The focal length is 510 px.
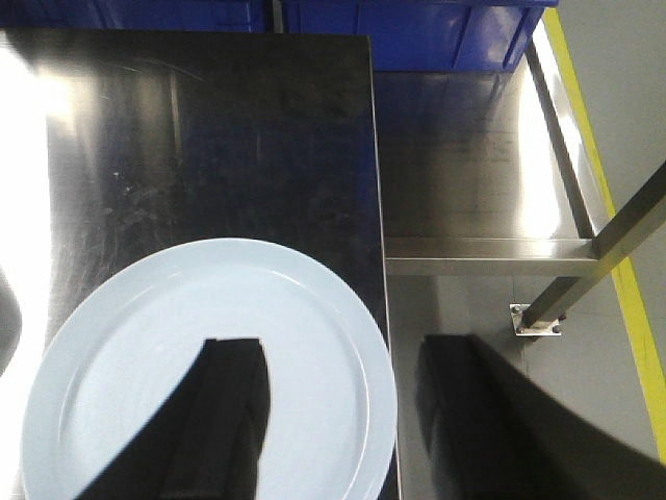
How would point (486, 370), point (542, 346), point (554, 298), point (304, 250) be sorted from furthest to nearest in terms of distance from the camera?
point (542, 346)
point (554, 298)
point (304, 250)
point (486, 370)

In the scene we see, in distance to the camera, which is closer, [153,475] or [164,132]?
[153,475]

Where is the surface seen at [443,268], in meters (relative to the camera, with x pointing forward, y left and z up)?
(0.817, -0.174, -0.053)

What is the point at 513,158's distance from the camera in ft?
3.068

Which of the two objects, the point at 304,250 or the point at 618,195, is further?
the point at 618,195

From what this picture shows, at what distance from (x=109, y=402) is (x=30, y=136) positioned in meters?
0.212

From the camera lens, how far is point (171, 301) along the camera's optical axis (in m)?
0.305

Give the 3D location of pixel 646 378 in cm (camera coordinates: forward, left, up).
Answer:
(115.1, -68.9, -31.7)

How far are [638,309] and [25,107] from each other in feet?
4.309

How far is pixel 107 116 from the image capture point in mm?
387

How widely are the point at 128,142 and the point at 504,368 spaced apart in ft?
1.125

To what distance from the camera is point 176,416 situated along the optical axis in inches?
3.32

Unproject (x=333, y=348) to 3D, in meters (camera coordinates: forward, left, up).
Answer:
(0.295, 0.000, -0.065)

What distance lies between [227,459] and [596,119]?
174.4cm

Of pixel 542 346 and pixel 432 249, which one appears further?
pixel 542 346

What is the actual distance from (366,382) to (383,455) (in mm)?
40

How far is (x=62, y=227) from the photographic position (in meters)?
0.336

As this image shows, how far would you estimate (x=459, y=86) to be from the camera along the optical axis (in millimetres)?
1044

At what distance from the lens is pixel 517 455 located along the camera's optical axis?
0.080m

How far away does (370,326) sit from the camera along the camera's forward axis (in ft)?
0.941

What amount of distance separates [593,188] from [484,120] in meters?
0.232

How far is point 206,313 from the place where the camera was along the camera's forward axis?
0.996ft

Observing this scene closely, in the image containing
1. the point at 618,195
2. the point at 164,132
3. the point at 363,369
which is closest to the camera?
the point at 363,369
